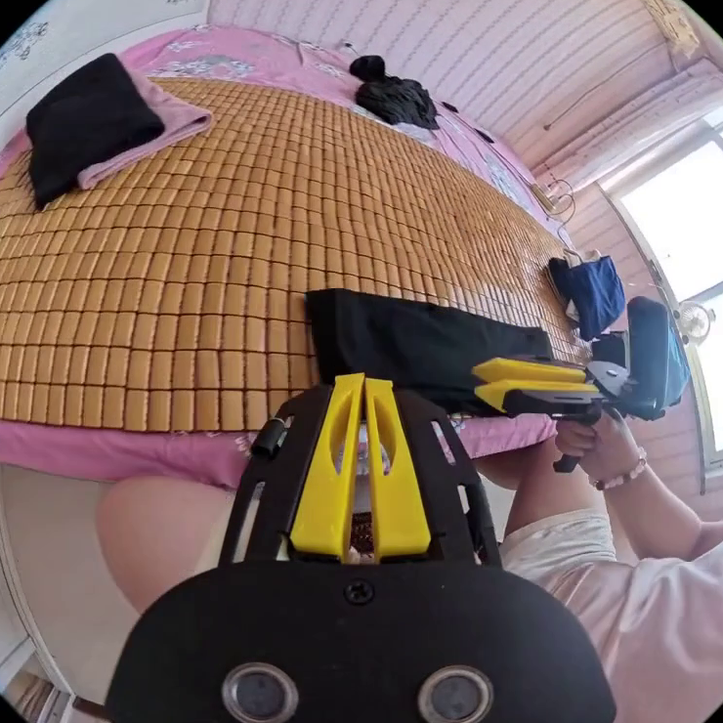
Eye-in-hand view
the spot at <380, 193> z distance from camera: 0.460 m
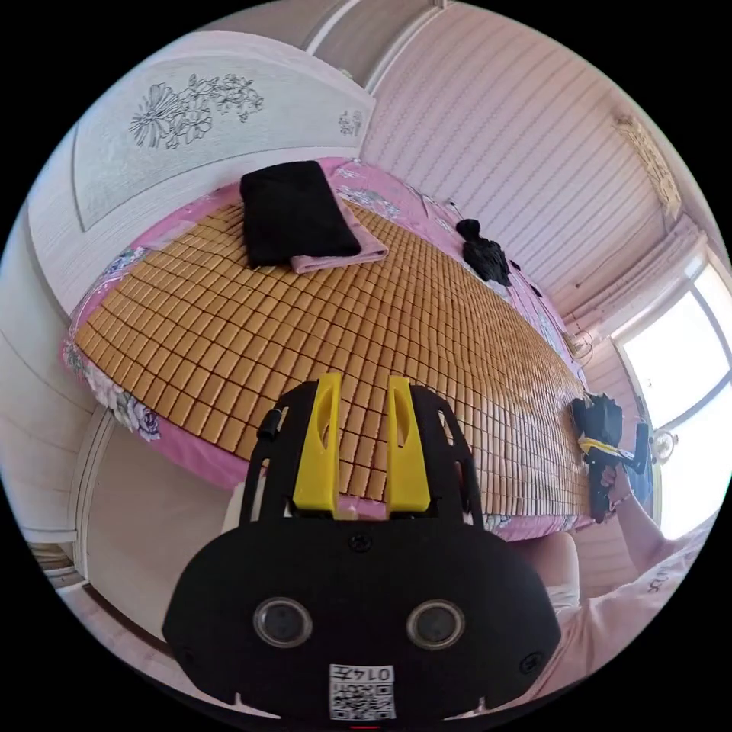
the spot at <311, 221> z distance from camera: 0.345 m
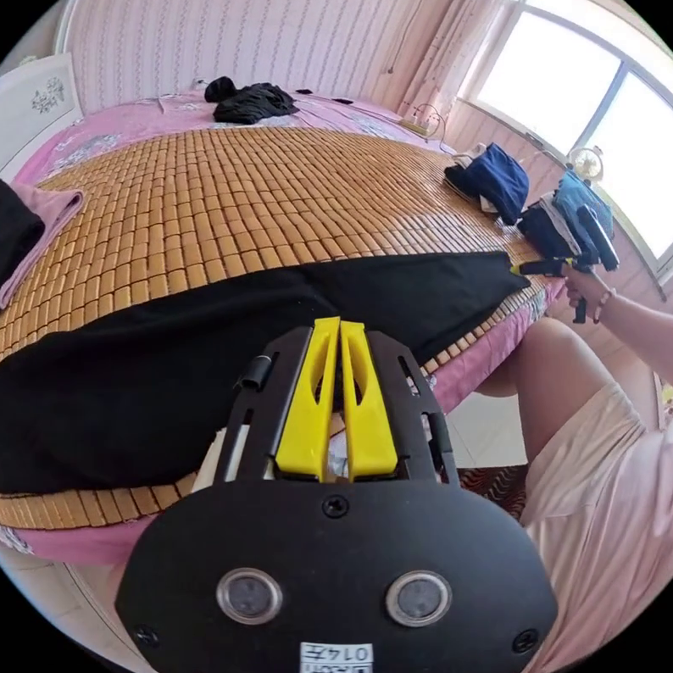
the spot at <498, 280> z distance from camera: 0.407 m
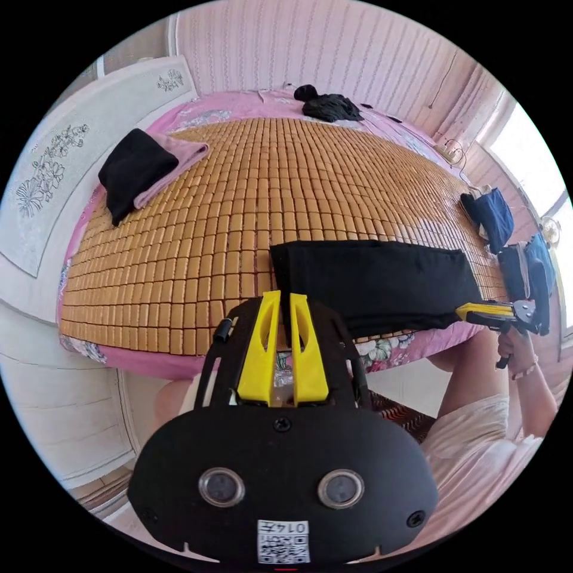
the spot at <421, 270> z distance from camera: 0.260 m
